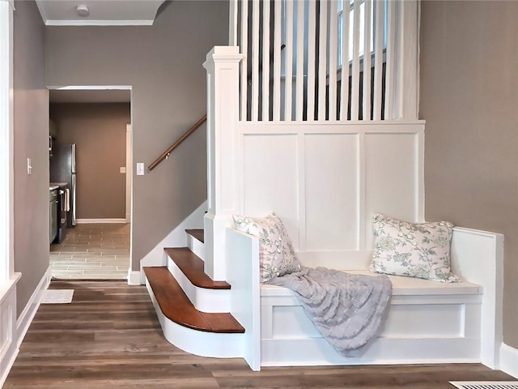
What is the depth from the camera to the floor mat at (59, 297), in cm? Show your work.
Edge pixels: (43, 296), (73, 296)
Real span parallel to the image plane ≈ 24.6 cm
Span in pixels = 73 - 43 = 30 px
Focal length ≈ 460 px
Depth = focal length · real span / span in pixels = 460 · 24.6 / 30 = 377.2 cm
